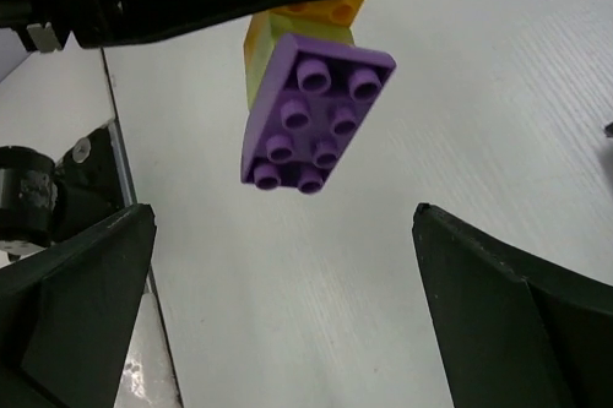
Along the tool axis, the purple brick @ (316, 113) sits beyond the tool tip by 2.0 cm.
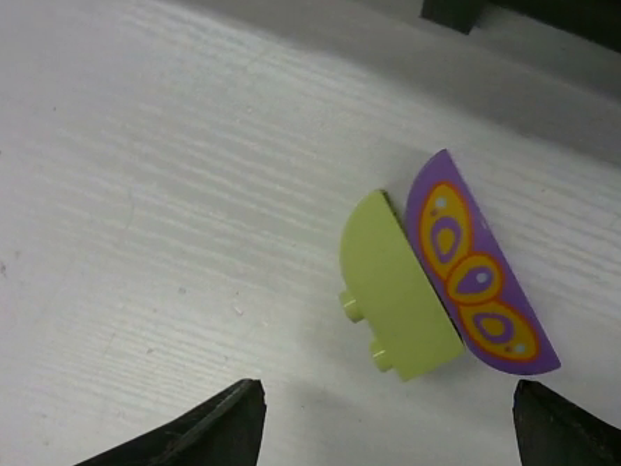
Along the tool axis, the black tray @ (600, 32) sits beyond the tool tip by 6.5 cm.
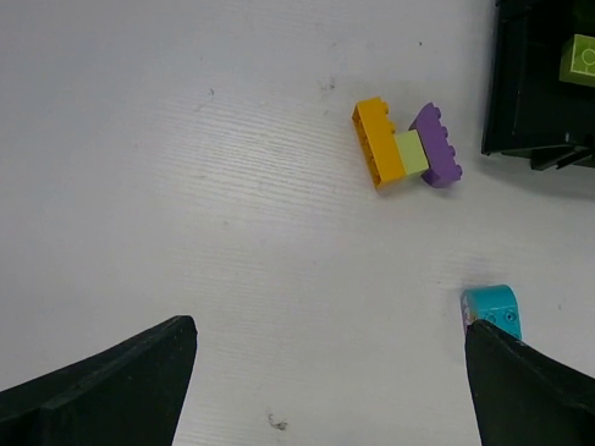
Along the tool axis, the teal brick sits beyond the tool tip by 12.6 cm.
